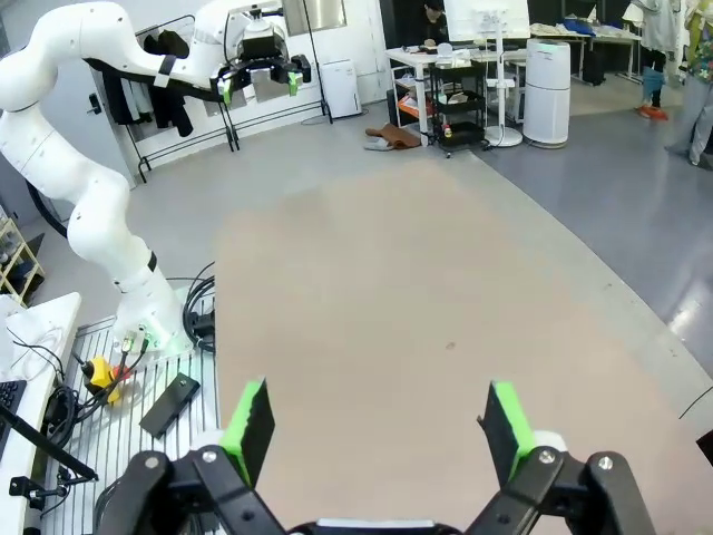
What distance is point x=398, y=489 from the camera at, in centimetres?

Close to 42.7 cm.

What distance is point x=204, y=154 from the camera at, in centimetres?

Close to 378.5 cm.

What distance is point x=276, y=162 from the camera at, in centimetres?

Close to 328.7 cm.

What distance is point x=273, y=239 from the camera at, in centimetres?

Close to 85.7 cm.

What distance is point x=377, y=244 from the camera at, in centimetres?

Close to 78.6 cm.

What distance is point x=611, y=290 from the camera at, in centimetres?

Close to 168.7 cm.

